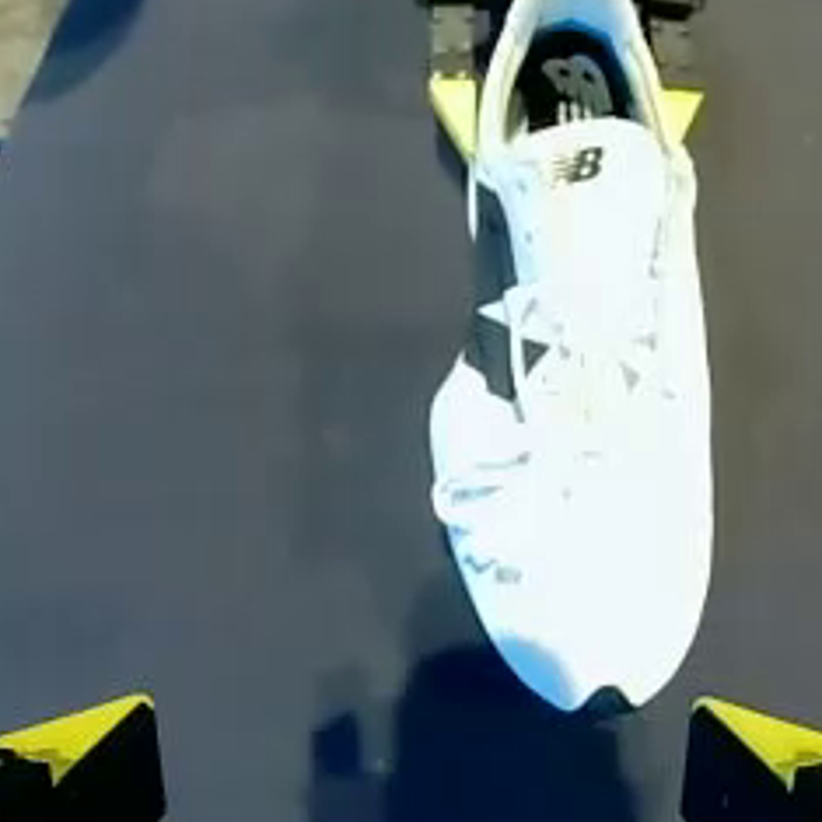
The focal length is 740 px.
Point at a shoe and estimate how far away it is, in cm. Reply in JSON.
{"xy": [575, 397], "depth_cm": 24.0}
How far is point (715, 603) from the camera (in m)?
0.294
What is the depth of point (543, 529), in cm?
23.8
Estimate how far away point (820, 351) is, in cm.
31.5
